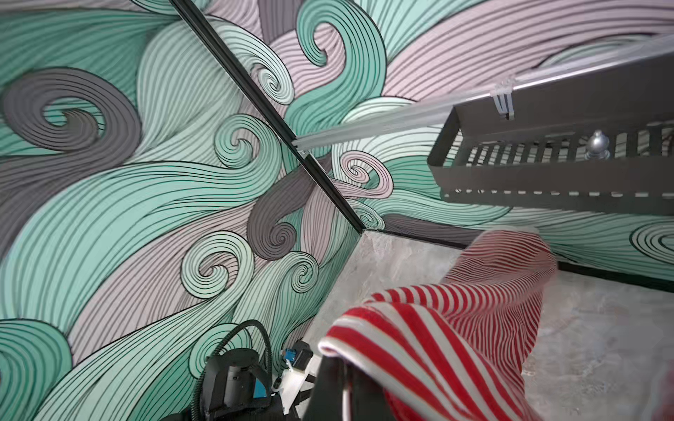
[INFO] the spot at (459, 30) distance from viewpoint: 315 mm
[INFO] range to the spot at (302, 299): 816 mm
[INFO] lens-to-spot at (198, 313) distance: 592 mm
[INFO] viewer distance to the spot at (82, 24): 431 mm
[INFO] the spot at (138, 380) depth estimate: 519 mm
